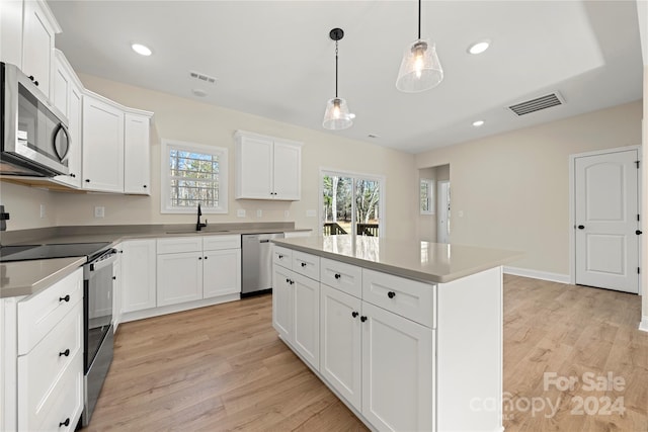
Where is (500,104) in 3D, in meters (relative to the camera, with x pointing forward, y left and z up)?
(3.62, -2.48, 1.57)

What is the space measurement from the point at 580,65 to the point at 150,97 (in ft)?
16.1

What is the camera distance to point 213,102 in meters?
3.65

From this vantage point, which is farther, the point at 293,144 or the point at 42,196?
the point at 293,144

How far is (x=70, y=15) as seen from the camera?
206 centimetres

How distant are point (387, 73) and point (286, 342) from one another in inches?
116

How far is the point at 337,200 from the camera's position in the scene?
5.36 metres

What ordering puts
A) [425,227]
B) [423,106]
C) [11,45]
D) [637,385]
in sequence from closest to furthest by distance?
[11,45] < [637,385] < [423,106] < [425,227]

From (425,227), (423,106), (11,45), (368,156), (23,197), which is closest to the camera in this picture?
(11,45)

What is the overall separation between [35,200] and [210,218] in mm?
1699

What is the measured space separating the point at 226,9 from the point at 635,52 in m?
3.76

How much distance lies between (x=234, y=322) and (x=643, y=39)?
4449 millimetres

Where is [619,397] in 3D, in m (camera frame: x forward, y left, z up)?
(1.60, -1.84, -1.13)

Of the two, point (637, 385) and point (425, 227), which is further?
point (425, 227)

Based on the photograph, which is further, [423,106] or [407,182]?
[407,182]

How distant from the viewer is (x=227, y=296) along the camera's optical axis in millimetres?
3324

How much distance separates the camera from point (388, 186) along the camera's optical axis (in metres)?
6.02

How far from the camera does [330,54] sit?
253cm

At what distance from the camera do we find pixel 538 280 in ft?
14.2

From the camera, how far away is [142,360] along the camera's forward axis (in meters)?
1.99

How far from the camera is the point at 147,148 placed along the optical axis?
300 cm

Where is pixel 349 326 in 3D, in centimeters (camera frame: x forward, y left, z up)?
(142, -14, -61)

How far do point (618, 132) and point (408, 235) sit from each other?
384 cm
